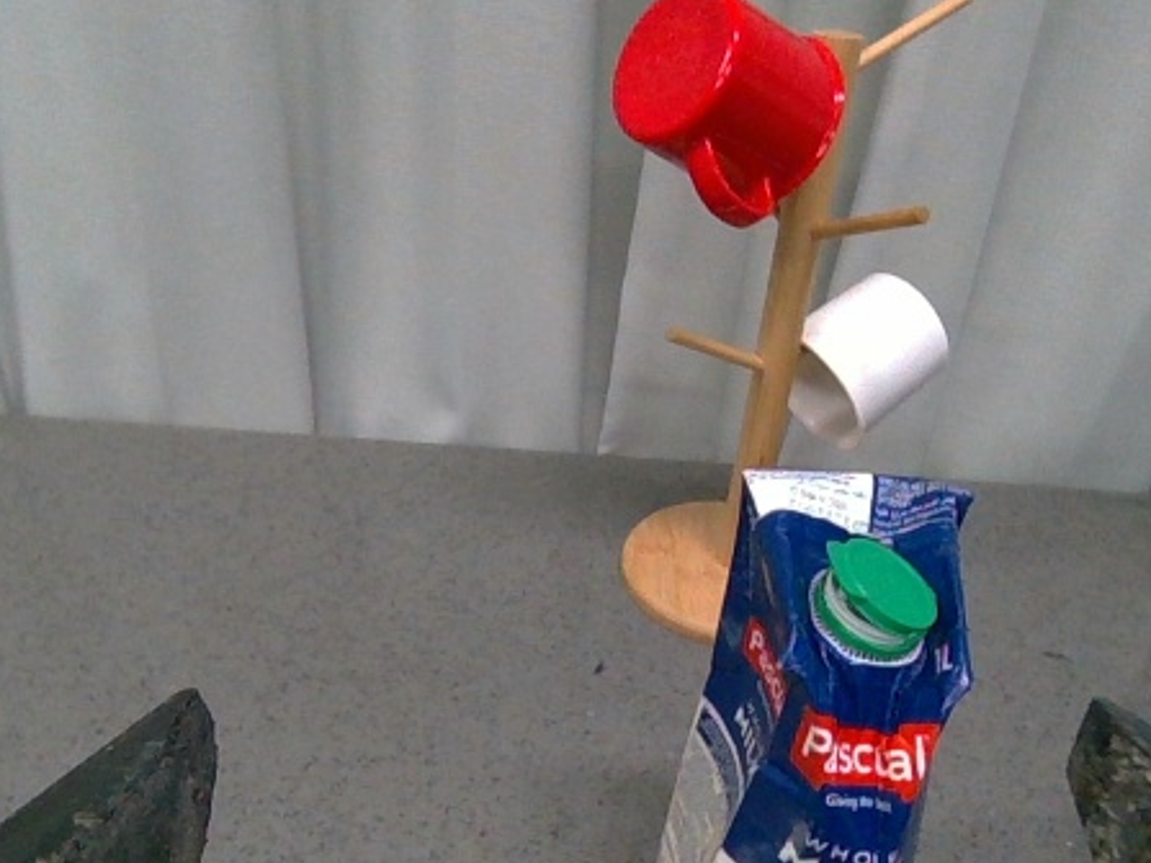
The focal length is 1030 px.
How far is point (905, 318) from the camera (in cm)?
51.5
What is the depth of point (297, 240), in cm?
64.2
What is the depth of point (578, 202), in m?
0.614
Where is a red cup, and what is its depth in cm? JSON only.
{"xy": [732, 96], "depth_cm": 39.0}
